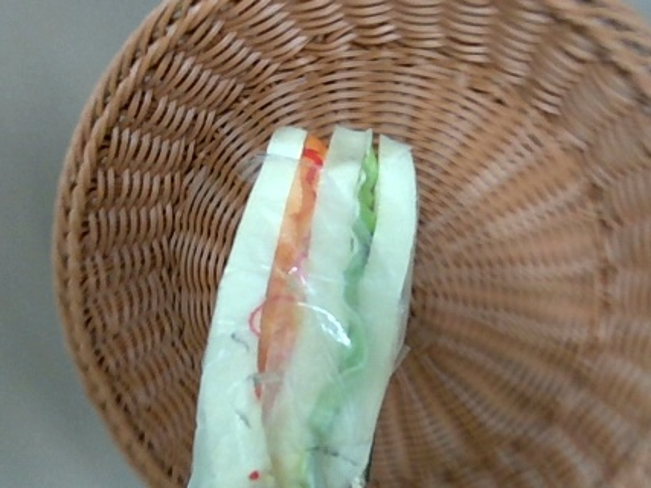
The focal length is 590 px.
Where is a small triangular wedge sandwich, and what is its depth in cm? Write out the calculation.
Location: (313, 386)
Opposite edges: (203, 363), (382, 400)
Apparent size = sqrt((382 - 203)**2 + (400 - 363)**2) = 183 px
Actual size ~ 4.1 cm
Depth = focal length * actual size / apparent size = 590 * 4.1 / 183 = 13.2 cm
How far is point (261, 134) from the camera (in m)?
0.286
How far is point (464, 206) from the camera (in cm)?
27.8
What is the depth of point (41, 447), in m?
0.374
